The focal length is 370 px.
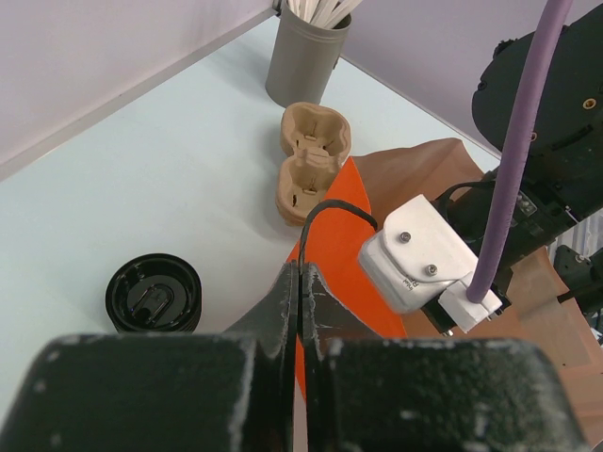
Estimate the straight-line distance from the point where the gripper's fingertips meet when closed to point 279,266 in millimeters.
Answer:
343

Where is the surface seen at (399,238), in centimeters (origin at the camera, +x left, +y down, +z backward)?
(-4.6, 0.5, -18.0)

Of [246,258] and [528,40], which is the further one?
[246,258]

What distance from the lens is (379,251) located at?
0.600 ft

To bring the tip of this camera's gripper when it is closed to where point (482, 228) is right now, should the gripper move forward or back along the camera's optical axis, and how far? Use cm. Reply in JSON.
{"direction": "forward", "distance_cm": 8.1}

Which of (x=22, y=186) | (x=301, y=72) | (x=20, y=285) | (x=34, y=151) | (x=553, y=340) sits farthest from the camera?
(x=301, y=72)

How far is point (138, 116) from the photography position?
0.55m

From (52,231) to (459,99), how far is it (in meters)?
0.78

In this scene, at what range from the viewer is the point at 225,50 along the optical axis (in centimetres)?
68.6

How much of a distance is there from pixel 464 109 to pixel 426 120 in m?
0.11

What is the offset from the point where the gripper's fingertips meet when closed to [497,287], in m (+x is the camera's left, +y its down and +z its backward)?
(-0.119, 0.018, -0.072)

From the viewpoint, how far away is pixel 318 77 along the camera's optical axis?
603mm

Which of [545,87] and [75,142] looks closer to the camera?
[545,87]

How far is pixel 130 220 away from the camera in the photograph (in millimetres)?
464

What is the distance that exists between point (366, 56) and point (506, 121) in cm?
74.7

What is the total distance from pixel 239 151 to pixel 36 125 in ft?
0.88

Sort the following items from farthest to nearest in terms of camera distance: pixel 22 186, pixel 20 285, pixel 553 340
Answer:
pixel 22 186
pixel 20 285
pixel 553 340

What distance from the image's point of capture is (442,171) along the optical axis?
12.07 inches

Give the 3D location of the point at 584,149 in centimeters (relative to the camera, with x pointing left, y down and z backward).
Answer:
(-12.5, -3.5, -16.2)

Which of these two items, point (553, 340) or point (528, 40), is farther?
point (553, 340)

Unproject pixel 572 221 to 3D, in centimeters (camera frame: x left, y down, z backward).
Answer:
(-15.5, -0.4, -21.1)

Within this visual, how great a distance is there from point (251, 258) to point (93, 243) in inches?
7.44

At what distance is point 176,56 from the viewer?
0.64 metres

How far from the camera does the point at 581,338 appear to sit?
0.25 meters

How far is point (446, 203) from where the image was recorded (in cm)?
23.6

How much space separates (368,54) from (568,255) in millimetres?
575

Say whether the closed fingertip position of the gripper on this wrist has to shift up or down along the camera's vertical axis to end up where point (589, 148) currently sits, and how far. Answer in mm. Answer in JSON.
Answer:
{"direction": "up", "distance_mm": 53}
